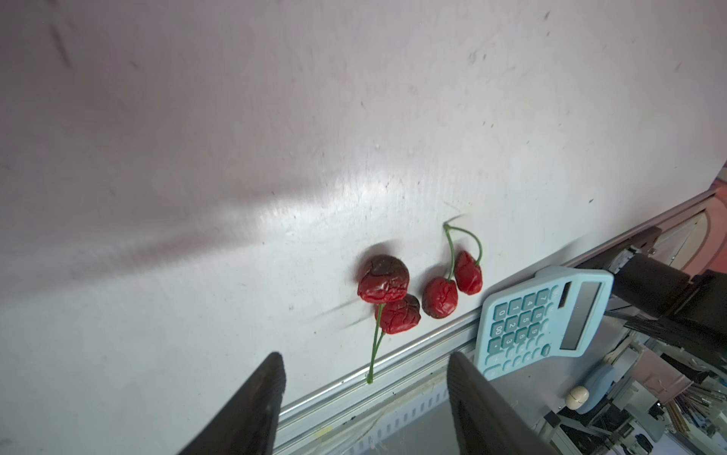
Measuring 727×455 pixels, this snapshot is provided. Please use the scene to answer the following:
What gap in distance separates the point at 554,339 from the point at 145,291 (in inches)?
15.14

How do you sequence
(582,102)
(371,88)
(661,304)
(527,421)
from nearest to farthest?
(371,88) < (582,102) < (661,304) < (527,421)

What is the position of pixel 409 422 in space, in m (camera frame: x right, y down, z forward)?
(0.052, 0.214, 0.294)

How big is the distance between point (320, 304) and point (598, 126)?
0.857 ft

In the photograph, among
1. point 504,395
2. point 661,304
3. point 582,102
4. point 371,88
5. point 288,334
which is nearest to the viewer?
point 371,88

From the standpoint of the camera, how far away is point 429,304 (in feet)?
0.62

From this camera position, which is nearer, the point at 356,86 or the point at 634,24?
the point at 356,86

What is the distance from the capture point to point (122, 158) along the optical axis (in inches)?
3.65

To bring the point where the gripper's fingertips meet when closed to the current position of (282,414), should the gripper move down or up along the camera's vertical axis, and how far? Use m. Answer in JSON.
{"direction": "down", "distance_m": 0.085}

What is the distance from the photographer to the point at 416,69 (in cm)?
12.6

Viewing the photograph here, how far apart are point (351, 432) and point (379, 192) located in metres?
0.23

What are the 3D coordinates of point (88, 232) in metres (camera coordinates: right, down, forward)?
(-0.106, 0.003, 0.098)

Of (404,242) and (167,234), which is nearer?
(167,234)

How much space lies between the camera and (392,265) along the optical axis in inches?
6.13

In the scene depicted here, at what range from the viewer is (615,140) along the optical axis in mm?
235

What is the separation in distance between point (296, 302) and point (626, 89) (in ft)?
0.98

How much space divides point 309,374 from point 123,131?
0.17m

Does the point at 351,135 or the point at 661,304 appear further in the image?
the point at 661,304

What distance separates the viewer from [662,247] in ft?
1.44

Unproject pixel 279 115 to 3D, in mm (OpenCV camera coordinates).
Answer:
(-37, -43, 109)

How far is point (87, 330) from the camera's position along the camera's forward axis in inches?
4.39

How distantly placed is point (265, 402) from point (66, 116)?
4.20 inches

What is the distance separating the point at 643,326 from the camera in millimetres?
310

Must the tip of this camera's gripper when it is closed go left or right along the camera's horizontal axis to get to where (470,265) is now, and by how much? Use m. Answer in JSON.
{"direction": "right", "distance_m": 0.078}

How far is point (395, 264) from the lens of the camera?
15.6 cm

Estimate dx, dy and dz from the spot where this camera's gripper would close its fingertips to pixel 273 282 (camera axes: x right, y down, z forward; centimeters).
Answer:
(-5.1, -2.0, 4.8)

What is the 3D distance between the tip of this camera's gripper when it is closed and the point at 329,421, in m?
0.18
